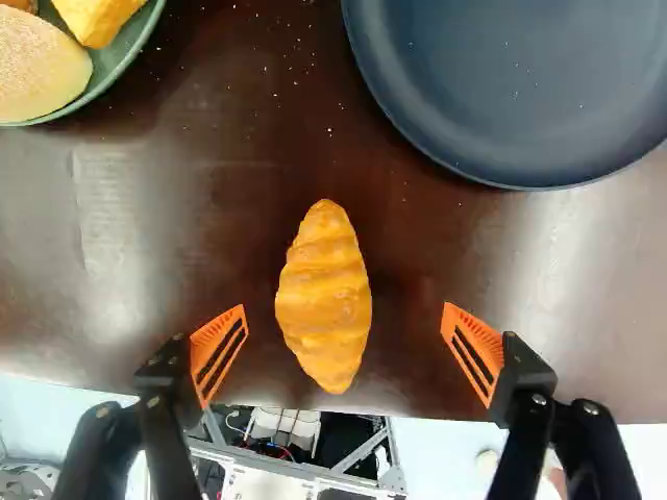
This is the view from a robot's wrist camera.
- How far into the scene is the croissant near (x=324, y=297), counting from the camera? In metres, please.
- 0.15 metres
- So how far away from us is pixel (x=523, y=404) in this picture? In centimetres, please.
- 10 centimetres
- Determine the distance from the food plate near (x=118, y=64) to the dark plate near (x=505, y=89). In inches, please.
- 10 inches
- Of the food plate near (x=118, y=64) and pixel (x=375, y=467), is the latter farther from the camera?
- yes
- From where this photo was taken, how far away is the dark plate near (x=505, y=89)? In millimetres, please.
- 162 millimetres
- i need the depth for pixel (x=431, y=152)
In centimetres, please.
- 16 centimetres
